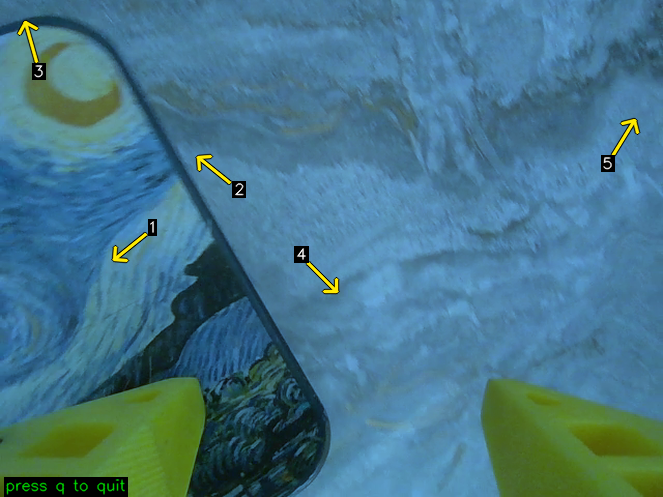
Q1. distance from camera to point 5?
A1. 24.3 cm

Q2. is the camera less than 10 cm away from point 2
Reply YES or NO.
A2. NO

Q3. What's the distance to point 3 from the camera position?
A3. 15.8 cm

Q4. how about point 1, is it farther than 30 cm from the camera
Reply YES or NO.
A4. NO

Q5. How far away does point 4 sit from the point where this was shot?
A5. 18.4 cm

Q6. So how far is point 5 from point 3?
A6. 31.4 cm

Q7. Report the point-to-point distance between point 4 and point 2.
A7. 8.3 cm

